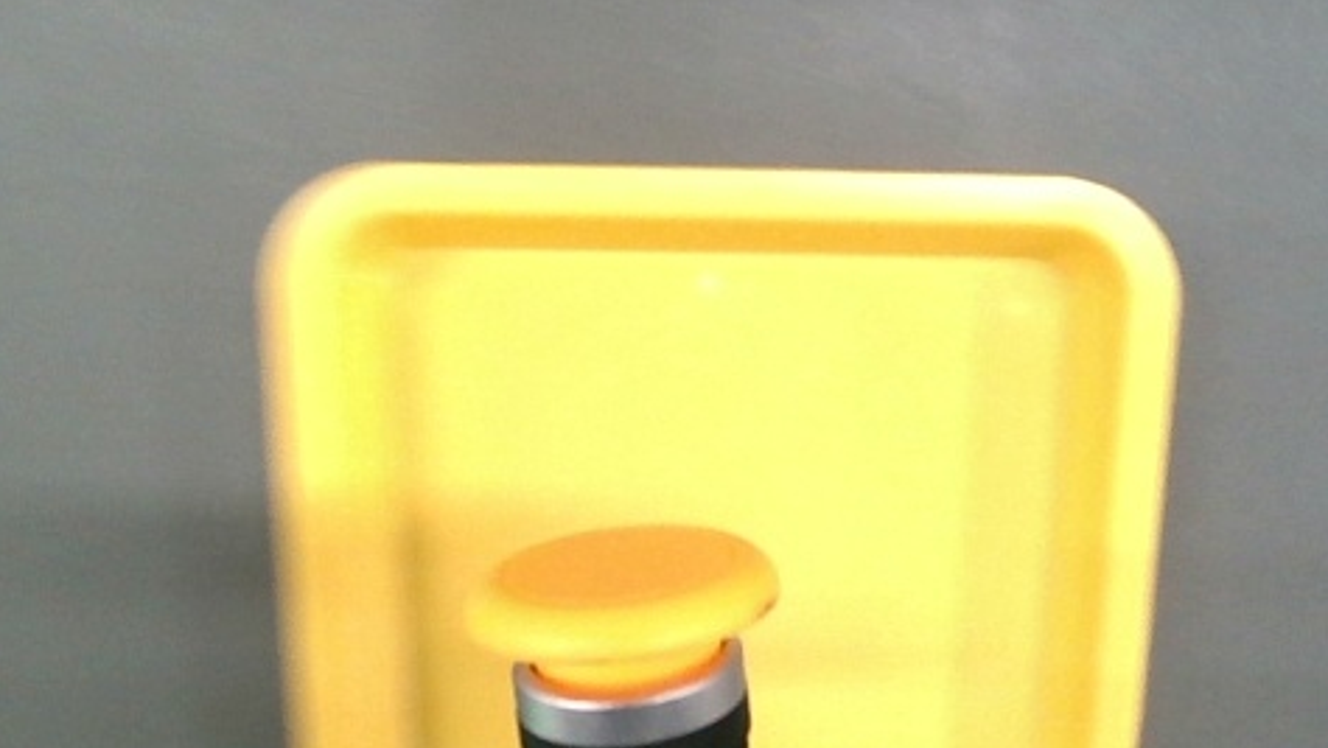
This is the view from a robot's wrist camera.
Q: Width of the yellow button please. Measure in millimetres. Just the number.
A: 37
